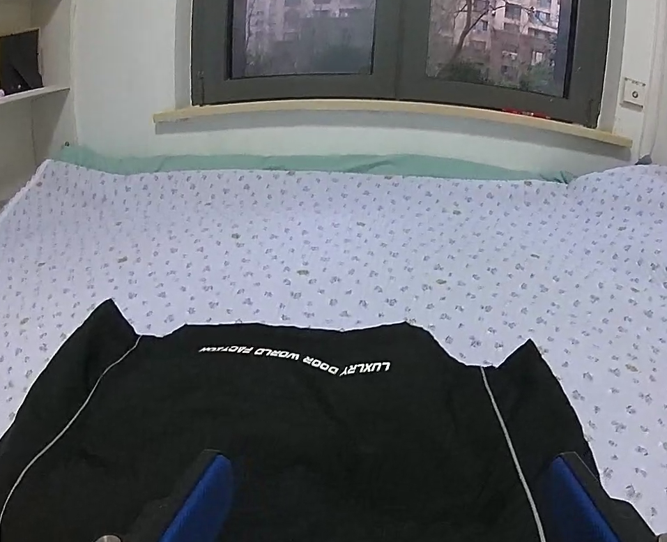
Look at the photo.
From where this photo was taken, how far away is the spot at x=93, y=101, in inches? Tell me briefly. The spot at x=93, y=101 is at a depth of 44.0 inches.
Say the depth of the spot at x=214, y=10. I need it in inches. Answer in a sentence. The estimated depth of the spot at x=214, y=10 from the camera is 42.8 inches.
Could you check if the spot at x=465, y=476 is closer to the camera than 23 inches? Yes
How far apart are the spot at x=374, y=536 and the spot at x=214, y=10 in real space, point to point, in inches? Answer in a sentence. The real-world distance between the spot at x=374, y=536 and the spot at x=214, y=10 is approximately 53.0 inches.
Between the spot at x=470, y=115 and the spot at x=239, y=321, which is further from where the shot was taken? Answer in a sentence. In terms of distance to the camera, between the spot at x=239, y=321 and the spot at x=470, y=115 the larger belongs to the spot at x=470, y=115.
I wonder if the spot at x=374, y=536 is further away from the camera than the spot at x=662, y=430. No
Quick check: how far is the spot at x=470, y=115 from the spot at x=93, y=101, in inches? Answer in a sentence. The distance separating the spot at x=470, y=115 and the spot at x=93, y=101 is roughly 43.8 inches.
